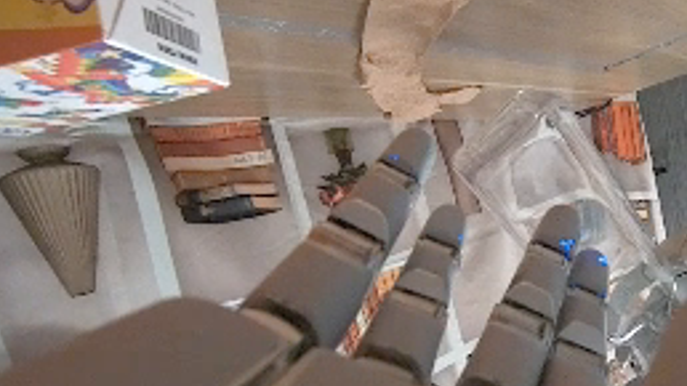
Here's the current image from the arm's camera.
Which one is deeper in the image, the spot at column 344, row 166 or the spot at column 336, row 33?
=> The spot at column 344, row 166.
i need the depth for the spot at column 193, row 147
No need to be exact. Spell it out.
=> Seventy-six centimetres.
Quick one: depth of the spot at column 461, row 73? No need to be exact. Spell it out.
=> Seventy-two centimetres.
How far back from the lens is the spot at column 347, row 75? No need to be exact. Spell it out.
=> Sixty-seven centimetres.
